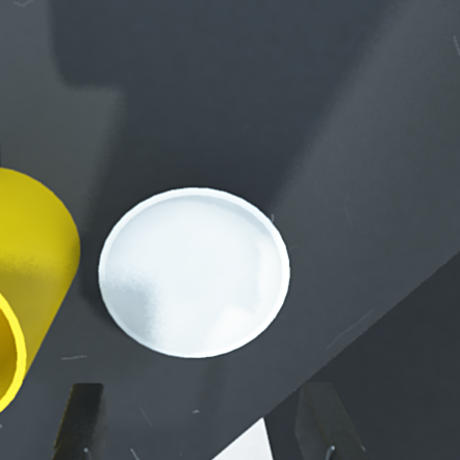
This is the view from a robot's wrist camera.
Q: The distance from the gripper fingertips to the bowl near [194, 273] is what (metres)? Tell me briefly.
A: Distance from the fingertips to the bowl near [194, 273]: 0.117 m.
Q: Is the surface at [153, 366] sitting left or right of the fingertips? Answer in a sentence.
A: To bring the tool in line with the surface at [153, 366], nudge it left.
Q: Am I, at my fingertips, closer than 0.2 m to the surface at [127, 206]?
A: Yep
